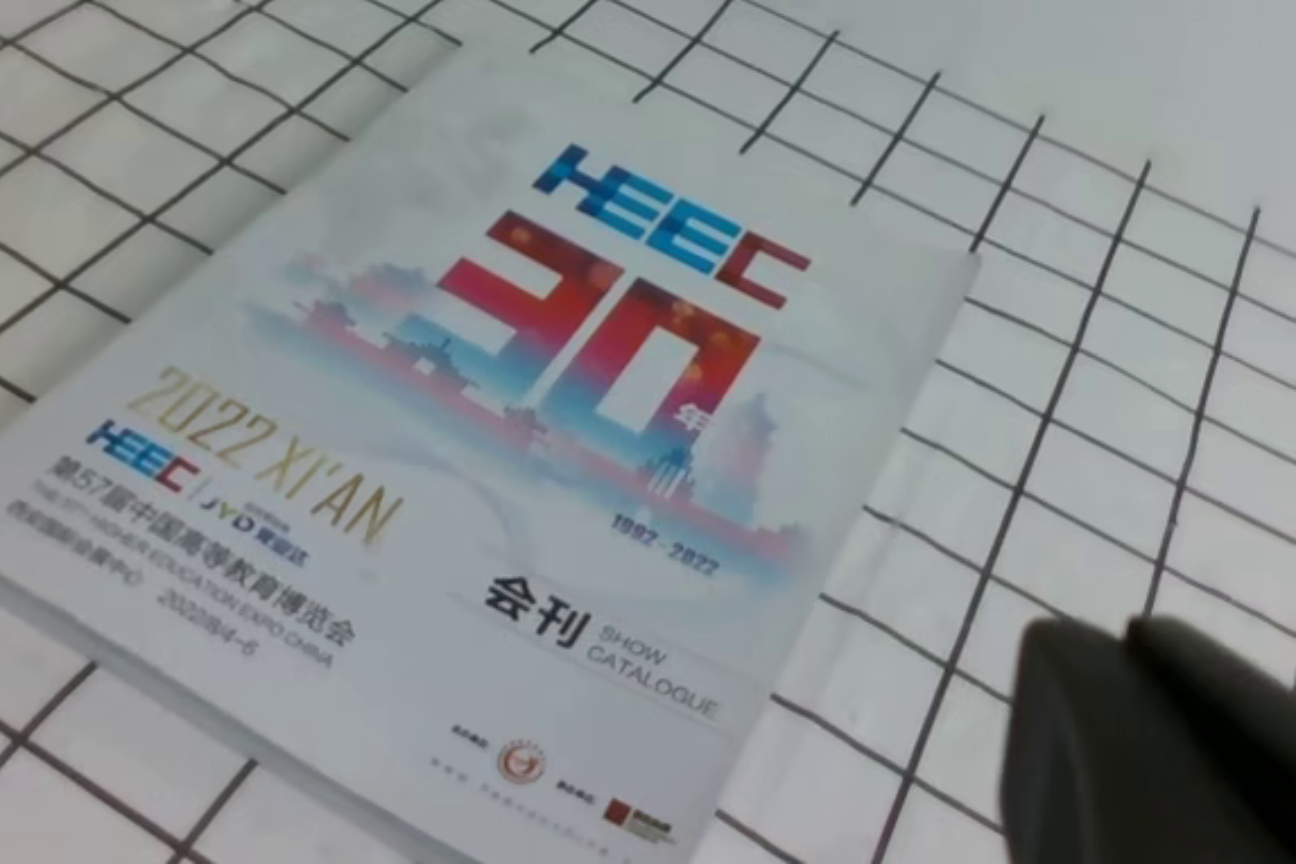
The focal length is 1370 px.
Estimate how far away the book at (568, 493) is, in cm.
40.2
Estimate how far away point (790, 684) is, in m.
0.378
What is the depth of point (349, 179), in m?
0.465
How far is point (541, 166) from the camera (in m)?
0.490
